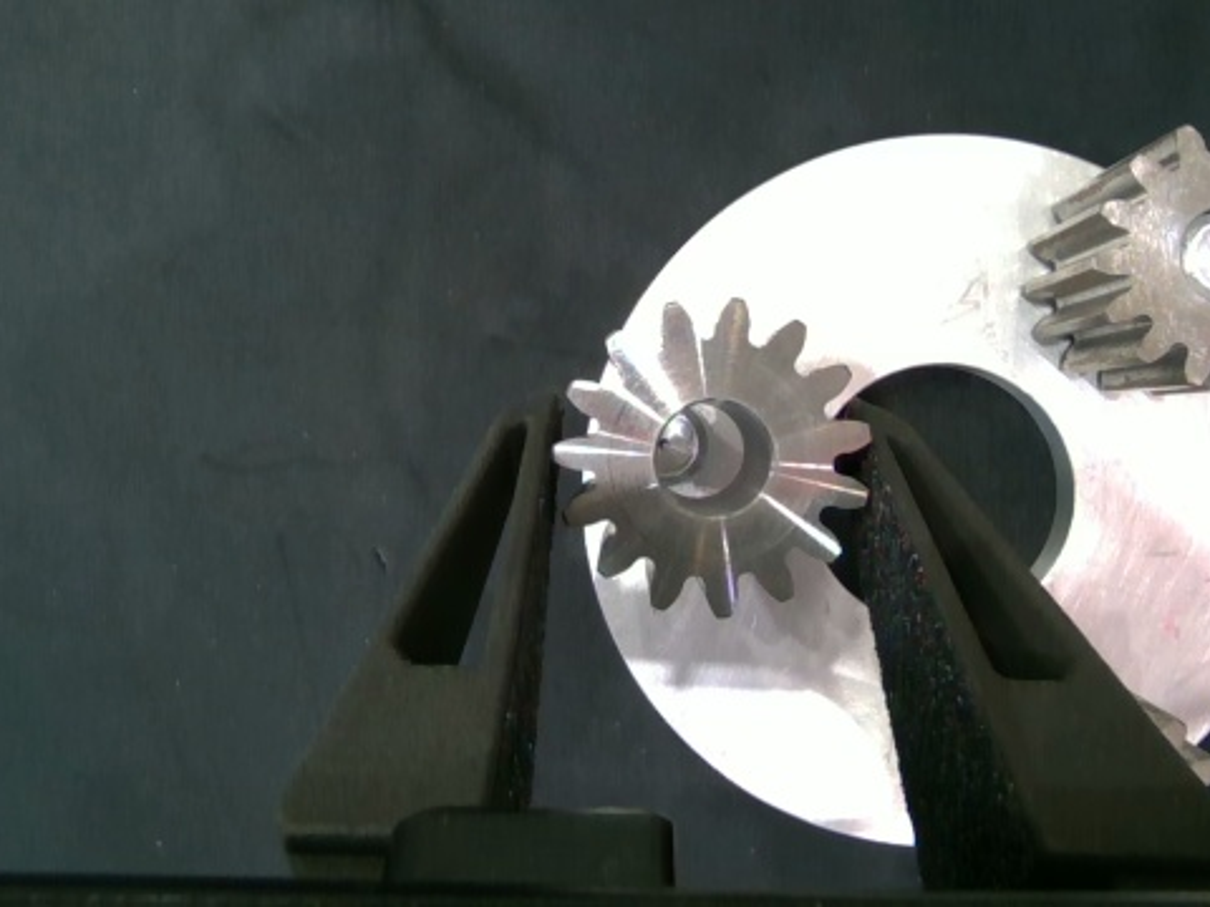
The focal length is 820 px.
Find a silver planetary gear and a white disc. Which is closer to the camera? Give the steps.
Silver planetary gear: pixel (1188, 250), depth ≈ 12.9 cm
White disc: pixel (868, 248), depth ≈ 15.7 cm
Comparison: 12.9 < 15.7
Closer to the camera: silver planetary gear
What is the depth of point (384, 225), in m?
0.166
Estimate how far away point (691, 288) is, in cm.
15.7
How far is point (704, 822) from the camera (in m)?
0.169
